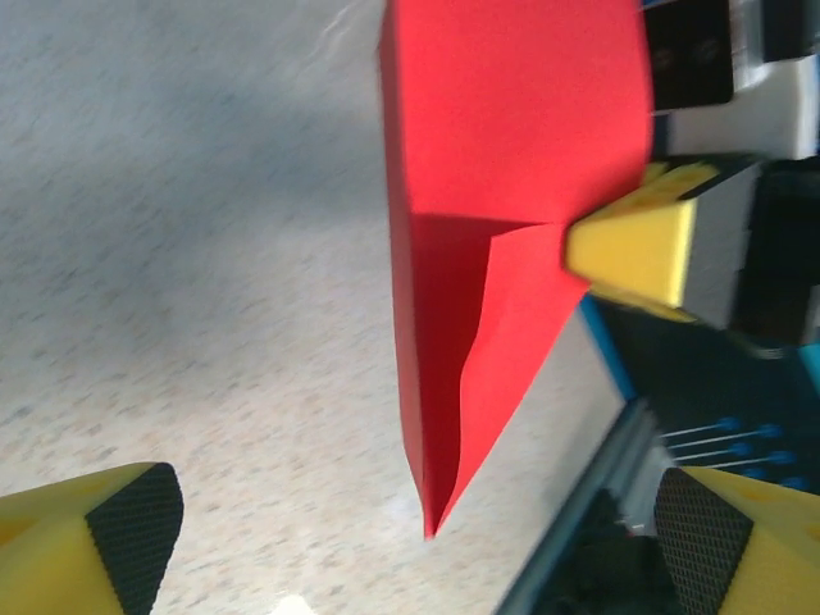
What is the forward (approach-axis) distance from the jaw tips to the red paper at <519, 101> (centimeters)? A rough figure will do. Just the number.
10
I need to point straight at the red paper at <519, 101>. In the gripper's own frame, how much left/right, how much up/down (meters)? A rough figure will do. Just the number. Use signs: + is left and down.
[-0.03, -0.06]
